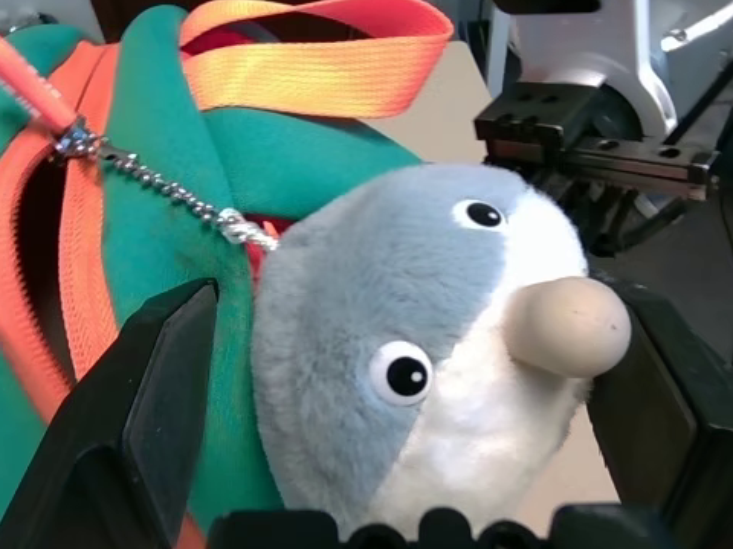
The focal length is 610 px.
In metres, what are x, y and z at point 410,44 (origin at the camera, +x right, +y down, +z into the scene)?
(0.011, -0.056, 0.148)

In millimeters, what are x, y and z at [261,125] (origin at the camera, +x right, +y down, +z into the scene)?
(-25, -35, 142)

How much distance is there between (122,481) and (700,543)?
0.244 ft

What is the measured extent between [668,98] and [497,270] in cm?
15.8

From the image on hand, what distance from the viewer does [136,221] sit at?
0.424 ft

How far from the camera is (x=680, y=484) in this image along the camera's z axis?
0.078 meters

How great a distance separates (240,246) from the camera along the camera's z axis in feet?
0.418

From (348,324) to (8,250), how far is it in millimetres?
80

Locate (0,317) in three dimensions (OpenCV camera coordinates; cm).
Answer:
(-7.7, 0.9, 12.5)

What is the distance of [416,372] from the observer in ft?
0.323

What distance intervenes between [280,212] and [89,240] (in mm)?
42

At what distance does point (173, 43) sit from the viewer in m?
0.155

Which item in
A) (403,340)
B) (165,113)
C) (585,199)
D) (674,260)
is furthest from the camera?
(674,260)

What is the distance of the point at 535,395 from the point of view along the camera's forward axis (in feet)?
0.323

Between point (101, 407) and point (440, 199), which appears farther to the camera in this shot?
point (440, 199)

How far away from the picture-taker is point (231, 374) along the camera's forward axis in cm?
12.4

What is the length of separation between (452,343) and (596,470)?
27.3 cm

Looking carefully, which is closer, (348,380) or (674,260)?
(348,380)

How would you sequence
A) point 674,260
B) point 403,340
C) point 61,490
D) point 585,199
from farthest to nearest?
1. point 674,260
2. point 585,199
3. point 403,340
4. point 61,490

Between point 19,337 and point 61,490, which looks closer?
point 61,490

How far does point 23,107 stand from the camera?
15.4 centimetres

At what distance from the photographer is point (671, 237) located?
62.09 inches

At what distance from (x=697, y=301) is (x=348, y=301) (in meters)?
1.535
